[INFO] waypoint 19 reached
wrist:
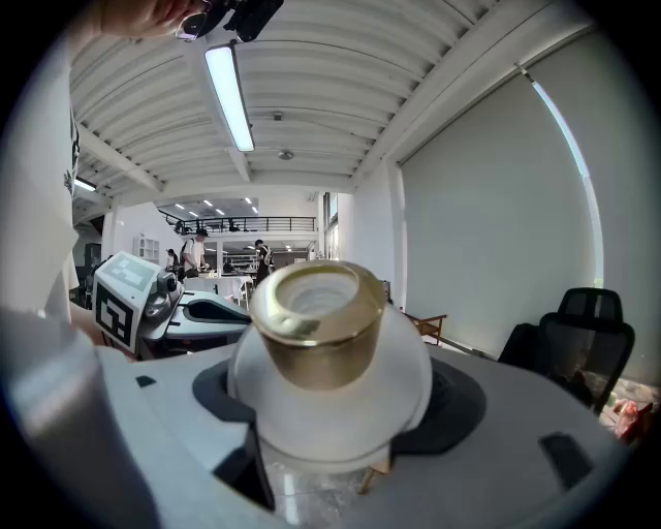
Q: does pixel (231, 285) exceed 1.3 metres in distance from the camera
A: Yes
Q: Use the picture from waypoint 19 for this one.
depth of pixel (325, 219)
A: Roughly 5.99 metres.
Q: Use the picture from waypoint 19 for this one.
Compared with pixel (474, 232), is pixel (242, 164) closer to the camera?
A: No
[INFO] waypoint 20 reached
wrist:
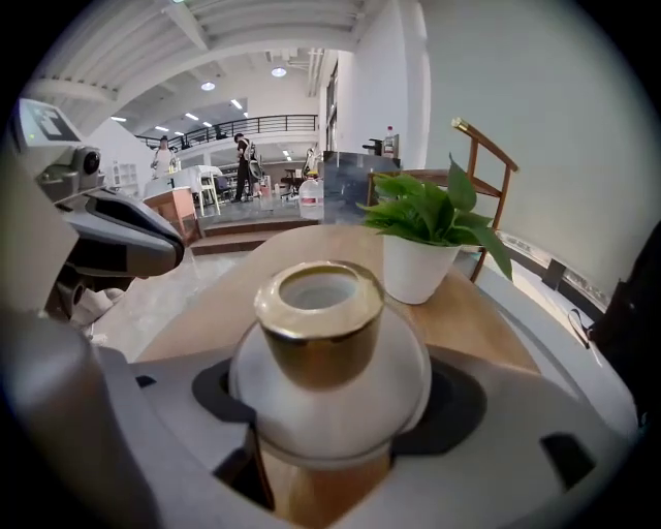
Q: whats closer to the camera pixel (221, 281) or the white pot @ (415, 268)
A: That's the white pot @ (415, 268).
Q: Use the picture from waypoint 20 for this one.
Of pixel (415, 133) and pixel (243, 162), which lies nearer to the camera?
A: Pixel (415, 133) is nearer the lens.
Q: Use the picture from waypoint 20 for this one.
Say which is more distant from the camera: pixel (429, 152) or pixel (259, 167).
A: Pixel (259, 167), it's more distant.
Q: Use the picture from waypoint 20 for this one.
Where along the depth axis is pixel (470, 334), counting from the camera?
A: Depth: 0.16 metres.
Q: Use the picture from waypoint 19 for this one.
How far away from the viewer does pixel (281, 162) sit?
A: Around 2.30 metres.
